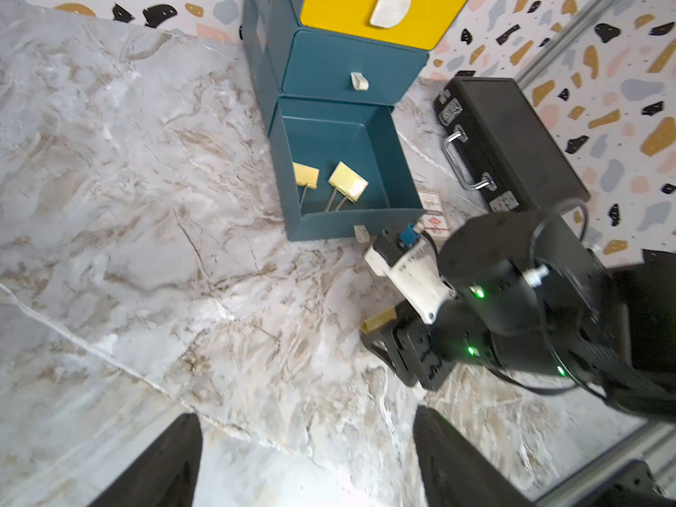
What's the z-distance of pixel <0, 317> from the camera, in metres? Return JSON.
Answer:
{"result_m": 0.218}
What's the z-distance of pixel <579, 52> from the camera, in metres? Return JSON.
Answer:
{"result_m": 0.685}
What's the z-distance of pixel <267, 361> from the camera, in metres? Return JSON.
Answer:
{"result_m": 0.303}
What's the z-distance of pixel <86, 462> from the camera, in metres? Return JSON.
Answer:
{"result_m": 0.210}
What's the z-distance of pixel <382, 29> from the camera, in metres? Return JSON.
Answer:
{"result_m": 0.324}
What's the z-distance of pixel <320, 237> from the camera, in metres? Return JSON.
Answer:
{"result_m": 0.387}
